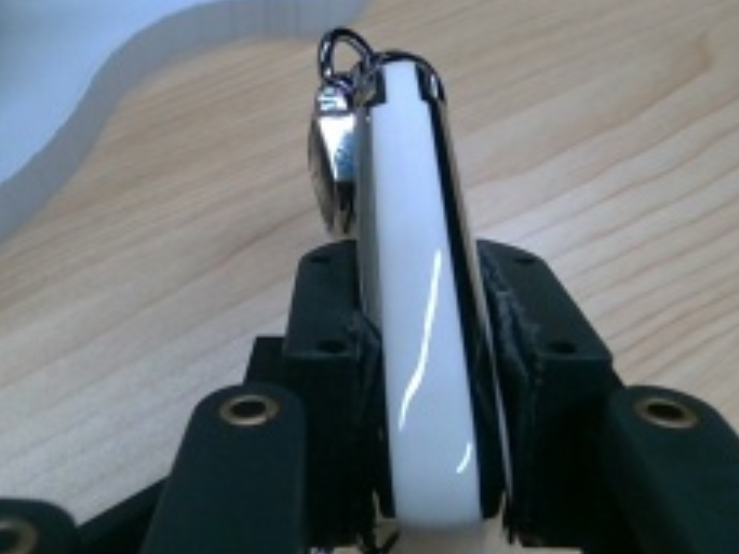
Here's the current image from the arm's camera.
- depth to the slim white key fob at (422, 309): 85 millimeters.
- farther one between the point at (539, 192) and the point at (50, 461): The point at (539, 192).
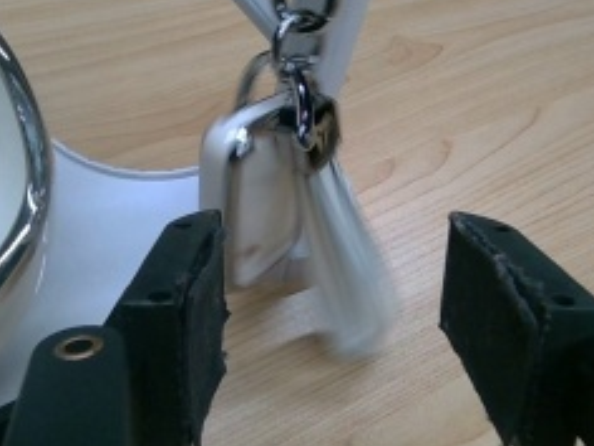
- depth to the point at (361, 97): 275 millimeters.
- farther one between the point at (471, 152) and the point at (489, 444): The point at (471, 152).
